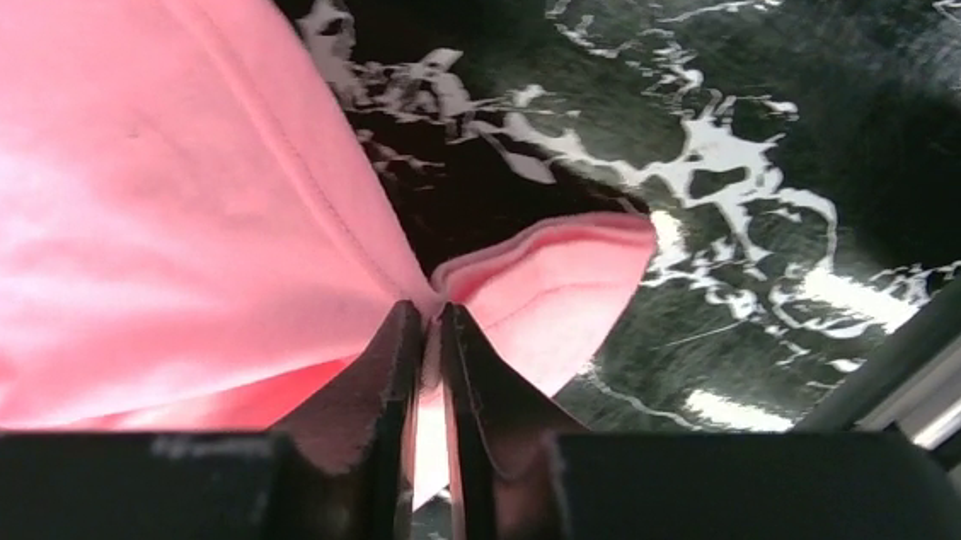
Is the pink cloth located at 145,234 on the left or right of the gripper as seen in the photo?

Confirmed: left.

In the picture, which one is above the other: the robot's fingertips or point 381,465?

In the picture, the robot's fingertips are above point 381,465.

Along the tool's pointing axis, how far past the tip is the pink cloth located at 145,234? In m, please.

Roughly 0.053 metres ahead of the tips.

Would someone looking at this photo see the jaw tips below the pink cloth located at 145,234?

Yes.

